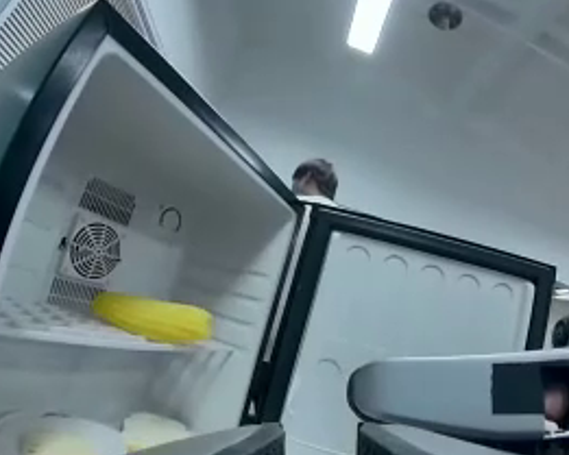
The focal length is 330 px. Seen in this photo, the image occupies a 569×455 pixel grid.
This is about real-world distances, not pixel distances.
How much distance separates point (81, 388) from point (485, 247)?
25.83 inches

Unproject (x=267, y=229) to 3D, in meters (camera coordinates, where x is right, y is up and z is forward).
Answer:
(-0.028, -0.003, 0.532)

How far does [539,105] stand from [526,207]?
3.440 feet

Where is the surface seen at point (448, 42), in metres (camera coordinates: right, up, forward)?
(1.395, 1.663, 2.518)

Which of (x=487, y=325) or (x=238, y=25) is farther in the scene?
(x=238, y=25)

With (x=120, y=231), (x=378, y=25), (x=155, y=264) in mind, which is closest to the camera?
(x=120, y=231)

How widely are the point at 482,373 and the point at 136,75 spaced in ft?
1.02

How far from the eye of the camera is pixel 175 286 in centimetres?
57.5

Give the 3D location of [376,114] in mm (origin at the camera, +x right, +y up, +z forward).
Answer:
(879, 1124, 3087)

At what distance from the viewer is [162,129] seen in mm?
341

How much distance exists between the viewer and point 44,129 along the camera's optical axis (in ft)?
0.66

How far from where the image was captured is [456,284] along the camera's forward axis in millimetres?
451

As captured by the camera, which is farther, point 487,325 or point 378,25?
point 378,25

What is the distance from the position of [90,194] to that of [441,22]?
1976 mm

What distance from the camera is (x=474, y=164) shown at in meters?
2.98

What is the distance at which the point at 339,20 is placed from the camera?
2.64m

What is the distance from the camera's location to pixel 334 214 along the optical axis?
1.655 ft

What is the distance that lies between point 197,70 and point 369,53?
4.542ft

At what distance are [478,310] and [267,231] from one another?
352 millimetres

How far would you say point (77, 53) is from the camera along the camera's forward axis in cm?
21.0

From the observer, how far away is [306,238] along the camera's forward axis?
0.50 meters

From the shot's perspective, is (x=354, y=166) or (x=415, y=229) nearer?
(x=415, y=229)

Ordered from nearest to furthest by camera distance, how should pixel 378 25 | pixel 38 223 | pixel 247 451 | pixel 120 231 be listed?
pixel 247 451, pixel 38 223, pixel 120 231, pixel 378 25
